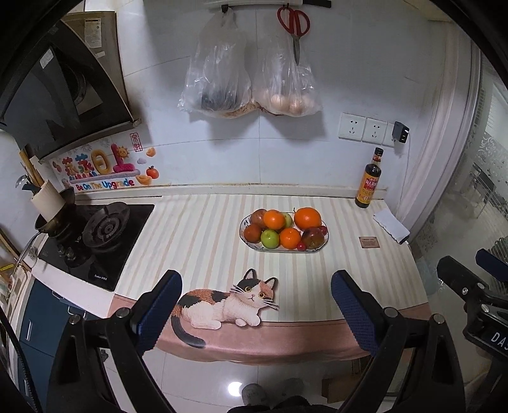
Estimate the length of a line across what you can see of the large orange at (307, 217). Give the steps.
Actual size ≈ 8.0 cm
Edges: (294, 221), (319, 215)
Size in the image = √((319 - 294)² + (221 - 215)²) = 26 px
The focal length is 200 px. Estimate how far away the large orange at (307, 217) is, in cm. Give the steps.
Depth = focal length · actual size / size in the image = 200 · 8.0 / 26 = 61.5 cm
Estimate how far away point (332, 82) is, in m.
0.440
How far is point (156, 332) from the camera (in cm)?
7.3
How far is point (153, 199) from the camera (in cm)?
76.4
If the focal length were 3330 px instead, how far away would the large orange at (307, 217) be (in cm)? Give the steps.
Depth = focal length · actual size / size in the image = 3330 · 8.0 / 26 = 1024.6 cm
